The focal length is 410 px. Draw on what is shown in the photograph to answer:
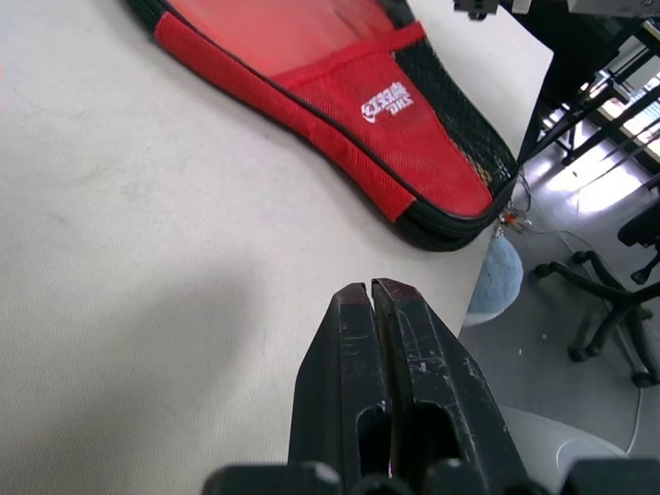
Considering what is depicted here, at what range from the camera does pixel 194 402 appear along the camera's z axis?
0.133 meters

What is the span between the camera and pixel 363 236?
0.205 m

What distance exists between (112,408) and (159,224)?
0.220 ft

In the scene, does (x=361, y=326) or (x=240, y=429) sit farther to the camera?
(x=240, y=429)

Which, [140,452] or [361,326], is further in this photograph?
[140,452]

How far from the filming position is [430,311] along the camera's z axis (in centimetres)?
7.6

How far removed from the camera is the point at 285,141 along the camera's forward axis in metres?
0.208

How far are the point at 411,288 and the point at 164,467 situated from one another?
3.71 inches

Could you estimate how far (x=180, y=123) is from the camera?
0.182 m

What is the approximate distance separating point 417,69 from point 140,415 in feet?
0.864

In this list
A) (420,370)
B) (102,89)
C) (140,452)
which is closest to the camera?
(420,370)

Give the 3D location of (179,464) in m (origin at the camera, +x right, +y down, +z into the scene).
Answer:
(-0.045, 0.066, 0.123)

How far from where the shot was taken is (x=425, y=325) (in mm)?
72

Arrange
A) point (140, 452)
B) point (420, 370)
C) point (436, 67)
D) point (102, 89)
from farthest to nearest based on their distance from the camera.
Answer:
point (436, 67), point (102, 89), point (140, 452), point (420, 370)

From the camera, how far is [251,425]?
138 millimetres

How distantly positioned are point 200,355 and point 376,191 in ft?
0.386

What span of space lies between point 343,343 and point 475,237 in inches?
7.12

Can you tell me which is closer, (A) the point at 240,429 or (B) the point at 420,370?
(B) the point at 420,370

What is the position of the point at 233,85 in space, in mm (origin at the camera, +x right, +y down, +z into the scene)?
(-47, -81, 199)

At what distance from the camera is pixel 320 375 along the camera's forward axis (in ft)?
0.213

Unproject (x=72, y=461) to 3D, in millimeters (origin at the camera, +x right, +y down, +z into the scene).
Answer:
(-71, 59, 111)

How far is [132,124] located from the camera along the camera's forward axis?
16.9cm

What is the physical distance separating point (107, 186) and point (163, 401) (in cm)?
8.2
